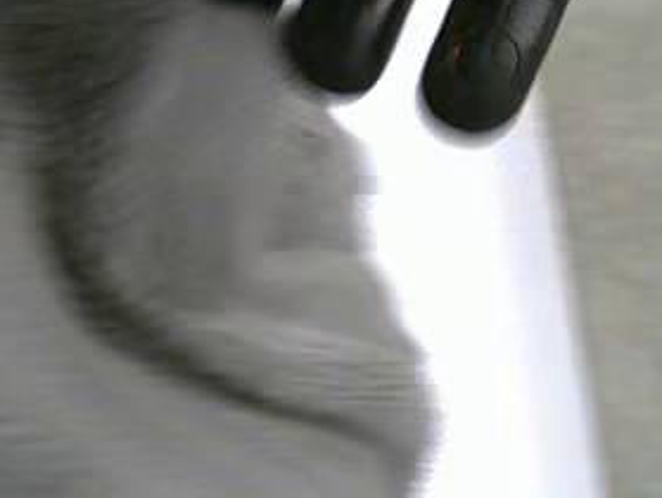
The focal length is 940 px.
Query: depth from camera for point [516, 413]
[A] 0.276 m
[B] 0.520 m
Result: [B]
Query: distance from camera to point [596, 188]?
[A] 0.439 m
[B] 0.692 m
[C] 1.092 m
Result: [B]
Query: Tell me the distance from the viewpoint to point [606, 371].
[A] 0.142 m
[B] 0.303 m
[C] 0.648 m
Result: [C]
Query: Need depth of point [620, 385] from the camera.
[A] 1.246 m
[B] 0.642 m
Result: [B]
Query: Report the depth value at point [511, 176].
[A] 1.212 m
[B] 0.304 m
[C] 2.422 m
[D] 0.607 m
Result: [D]
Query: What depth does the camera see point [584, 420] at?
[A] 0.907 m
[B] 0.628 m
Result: [B]
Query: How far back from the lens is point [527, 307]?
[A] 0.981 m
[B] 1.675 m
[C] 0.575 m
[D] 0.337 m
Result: [C]
